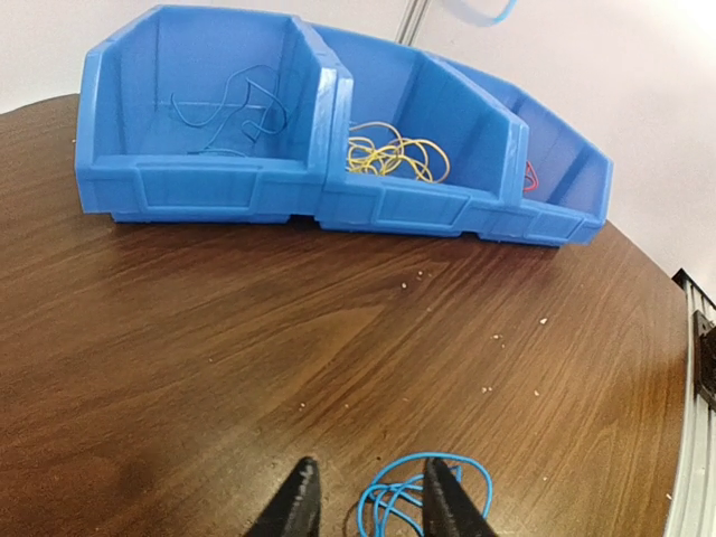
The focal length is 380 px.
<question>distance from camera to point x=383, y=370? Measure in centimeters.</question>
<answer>21.0 centimeters</answer>
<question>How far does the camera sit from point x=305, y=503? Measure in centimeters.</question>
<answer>7.4 centimeters</answer>
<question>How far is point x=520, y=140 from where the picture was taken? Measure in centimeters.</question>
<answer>26.9 centimeters</answer>
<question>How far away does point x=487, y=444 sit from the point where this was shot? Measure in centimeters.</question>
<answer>19.3 centimeters</answer>
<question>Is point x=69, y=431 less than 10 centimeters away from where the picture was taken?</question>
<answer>nope</answer>
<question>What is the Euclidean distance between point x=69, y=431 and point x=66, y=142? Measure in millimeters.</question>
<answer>280 millimeters</answer>
